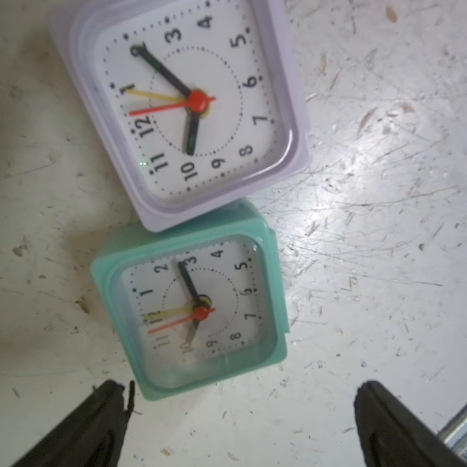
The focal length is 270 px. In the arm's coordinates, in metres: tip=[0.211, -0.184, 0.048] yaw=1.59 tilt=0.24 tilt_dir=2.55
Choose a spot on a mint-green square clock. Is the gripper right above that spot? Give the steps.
Mint-green square clock: at (191, 310)
Where the gripper would land: (237, 366)
Offset right in the picture ≈ -0.017 m
Offset up in the picture ≈ 0.025 m
Picture right, in the arm's axes = (cos(yaw), sin(yaw)) = (cos(1.59), sin(1.59)) = (-0.019, 1.000)
Picture up, in the arm's axes = (-sin(yaw), cos(yaw)) = (-1.000, -0.019)
Move = offset right × picture right + offset up × picture up = -0.017 × (-0.019, 1.000) + 0.025 × (-1.000, -0.019) = (-0.025, -0.017) m
Goal = tip + move = (0.211, -0.184) + (-0.025, -0.017) = (0.186, -0.201) m
Distance to move = √((-0.025)² + (-0.017)²) = 0.030 m
Lined up (within 0.02 m)? 0.030 ≥ 0.02, so no
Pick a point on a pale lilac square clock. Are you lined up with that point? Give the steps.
Pale lilac square clock: at (187, 109)
Where the gripper would land: (237, 366)
Offset right in the picture ≈ -0.014 m
Offset up in the picture ≈ 0.088 m
Picture right, in the arm's axes = (cos(yaw), sin(yaw)) = (cos(1.59), sin(1.59)) = (-0.019, 1.000)
Picture up, in the arm's axes = (-sin(yaw), cos(yaw)) = (-1.000, -0.019)
Move = offset right × picture right + offset up × picture up = -0.014 × (-0.019, 1.000) + 0.088 × (-1.000, -0.019) = (-0.088, -0.016) m
Goal = tip + move = (0.211, -0.184) + (-0.088, -0.016) = (0.123, -0.200) m
Distance to move = √((-0.088)² + (-0.016)²) = 0.089 m
Lined up (within 0.02 m)? 0.089 ≥ 0.02, so no
